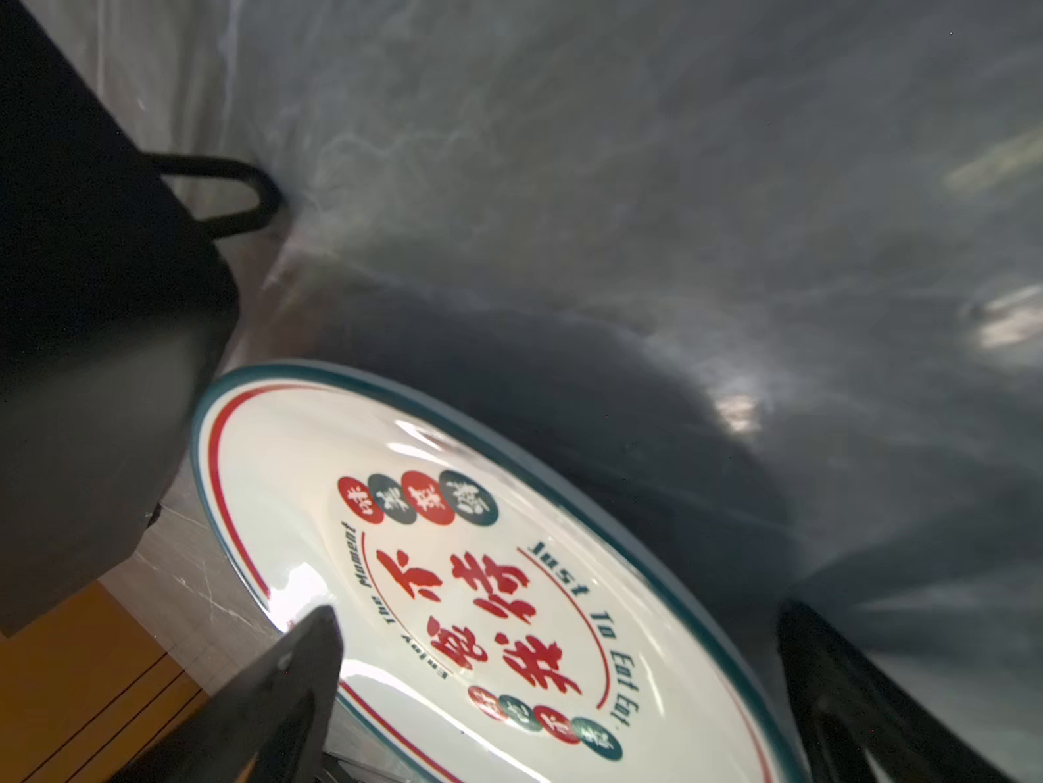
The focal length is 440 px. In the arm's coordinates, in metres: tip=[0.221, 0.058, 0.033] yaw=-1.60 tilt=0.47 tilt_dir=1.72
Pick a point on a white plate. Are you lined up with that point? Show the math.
White plate: pixel (536, 660)
Where the gripper would land: (583, 569)
Error right in the image ~ -0.015 m
Error up in the image ~ -0.055 m
Image right, in the arm's axes = (cos(yaw), sin(yaw)) = (cos(-1.60), sin(-1.60)) = (-0.029, -1.000)
Image up, in the arm's axes = (-sin(yaw), cos(yaw)) = (1.000, -0.029)
Move = error right * image right + error up * image up = -0.015 * (-0.029, -1.000) + (-0.055) * (1.000, -0.029) = (-0.055, 0.017) m
New position = tip + move = (0.221, 0.058) + (-0.055, 0.017) = (0.166, 0.075) m
Length of the move = sqrt((-0.055)**2 + 0.017**2) = 0.058 m
Lined up (within 0.02 m)? 0.058 >= 0.02, so no
